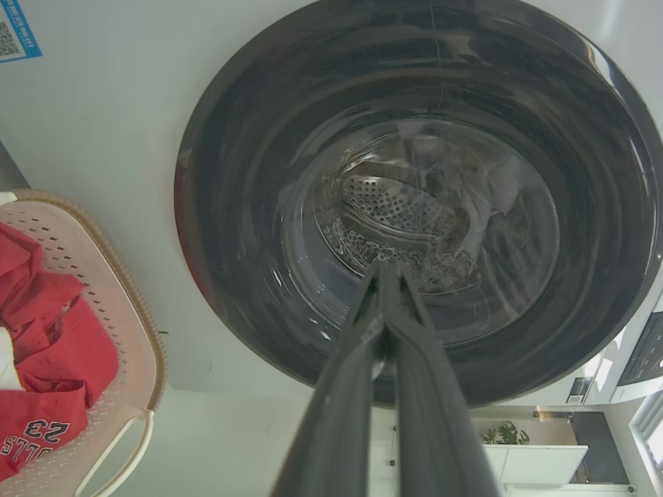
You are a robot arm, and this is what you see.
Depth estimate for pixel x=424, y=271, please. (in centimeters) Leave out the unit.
42.2

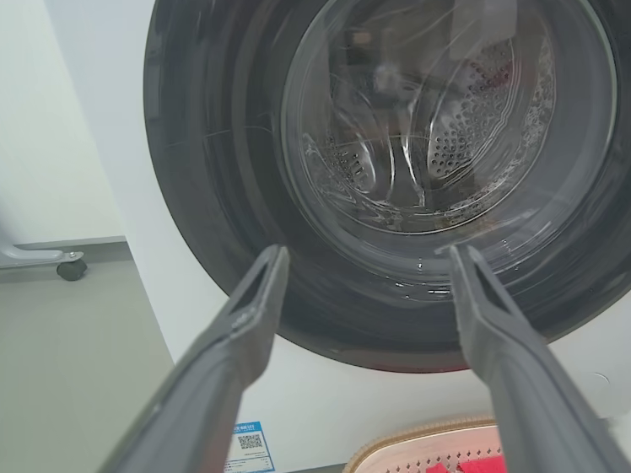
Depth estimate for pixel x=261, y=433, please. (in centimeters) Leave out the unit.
53.2

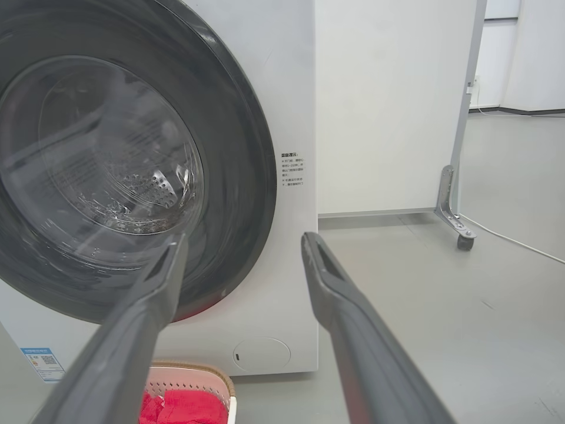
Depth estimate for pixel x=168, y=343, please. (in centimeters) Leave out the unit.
53.1

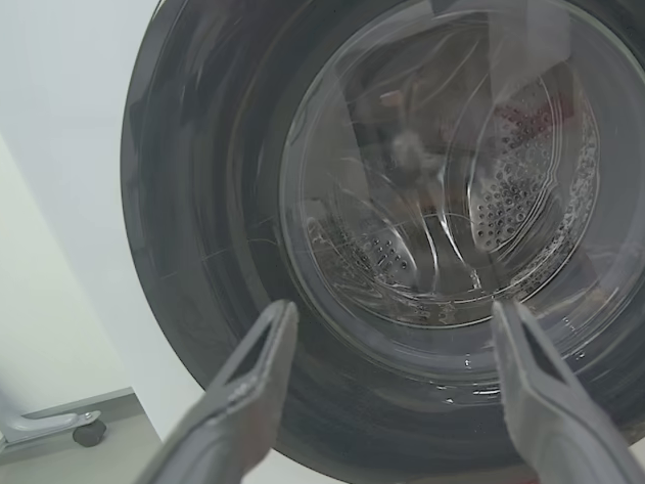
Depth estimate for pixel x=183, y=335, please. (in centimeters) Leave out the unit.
37.0

